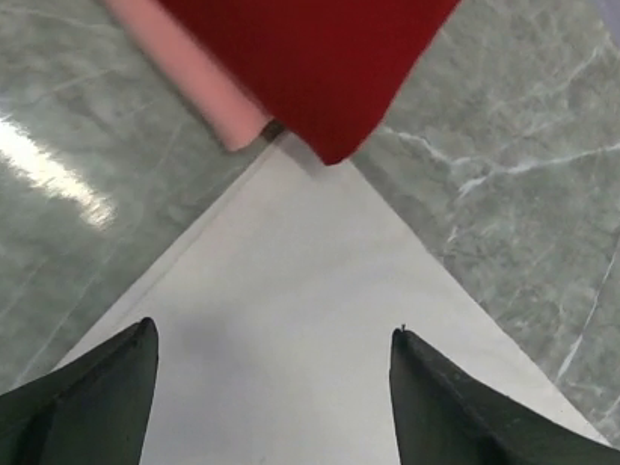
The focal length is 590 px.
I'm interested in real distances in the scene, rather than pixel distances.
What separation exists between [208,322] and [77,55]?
140 mm

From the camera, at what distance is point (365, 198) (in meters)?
0.332

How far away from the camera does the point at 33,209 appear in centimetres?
26.3

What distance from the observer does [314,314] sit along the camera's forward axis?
12.61 inches

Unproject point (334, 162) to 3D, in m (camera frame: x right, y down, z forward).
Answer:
(0.011, -0.033, 0.284)

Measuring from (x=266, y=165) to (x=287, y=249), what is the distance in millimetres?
45

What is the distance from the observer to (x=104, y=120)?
0.276m

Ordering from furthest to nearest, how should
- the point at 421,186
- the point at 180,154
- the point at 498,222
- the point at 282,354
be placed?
the point at 498,222 > the point at 421,186 > the point at 282,354 > the point at 180,154

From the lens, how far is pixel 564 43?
389mm

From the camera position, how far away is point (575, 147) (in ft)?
1.298

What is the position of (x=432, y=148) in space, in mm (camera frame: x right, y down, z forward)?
(71, -48, 349)

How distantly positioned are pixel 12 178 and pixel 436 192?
22.6 cm

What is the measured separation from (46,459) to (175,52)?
21.7 centimetres

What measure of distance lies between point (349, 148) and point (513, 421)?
0.202 meters

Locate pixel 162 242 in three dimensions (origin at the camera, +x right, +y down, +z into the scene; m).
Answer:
(-0.072, 0.005, 0.287)

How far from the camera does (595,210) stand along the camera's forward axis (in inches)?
15.92

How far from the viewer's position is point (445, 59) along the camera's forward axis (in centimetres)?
35.2

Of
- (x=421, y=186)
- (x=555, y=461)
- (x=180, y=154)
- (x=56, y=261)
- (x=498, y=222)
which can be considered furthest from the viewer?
(x=498, y=222)

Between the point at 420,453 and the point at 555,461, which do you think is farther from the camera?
the point at 420,453

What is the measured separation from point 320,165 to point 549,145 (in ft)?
0.539

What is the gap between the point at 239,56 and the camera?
259 millimetres

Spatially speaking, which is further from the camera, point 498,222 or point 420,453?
point 498,222

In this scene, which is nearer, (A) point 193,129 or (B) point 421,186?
(A) point 193,129
